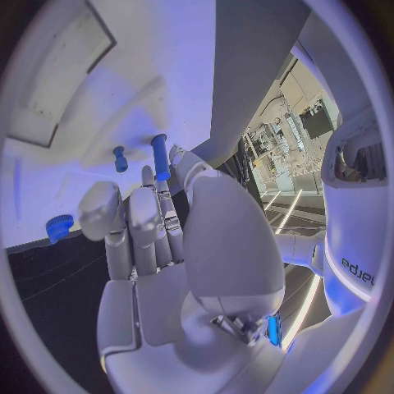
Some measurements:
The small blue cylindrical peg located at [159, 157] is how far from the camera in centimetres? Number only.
12.0
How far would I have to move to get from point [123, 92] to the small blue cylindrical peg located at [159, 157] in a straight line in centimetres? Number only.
6.8
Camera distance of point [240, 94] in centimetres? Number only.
13.6
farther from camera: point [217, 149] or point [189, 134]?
point [217, 149]
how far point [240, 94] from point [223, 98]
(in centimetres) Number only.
3.7
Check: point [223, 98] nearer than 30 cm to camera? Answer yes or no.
Yes.
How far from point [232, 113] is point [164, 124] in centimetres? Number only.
13.6
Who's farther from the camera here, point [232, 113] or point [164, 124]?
point [232, 113]
